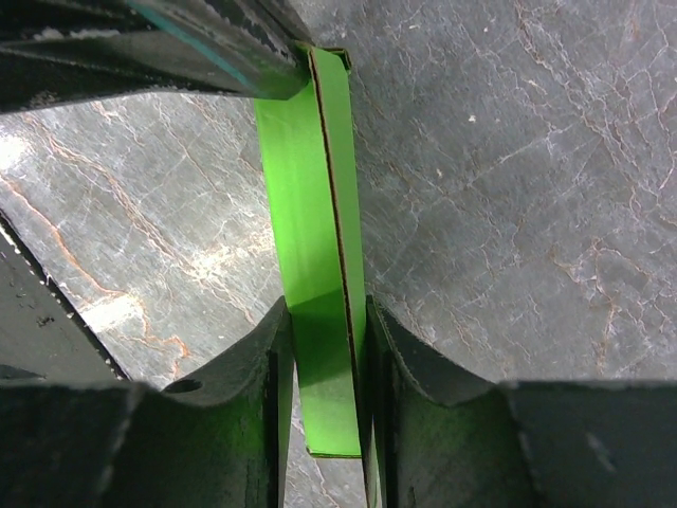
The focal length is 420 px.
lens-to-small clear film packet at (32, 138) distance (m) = No small clear film packet visible
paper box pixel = (317, 265)
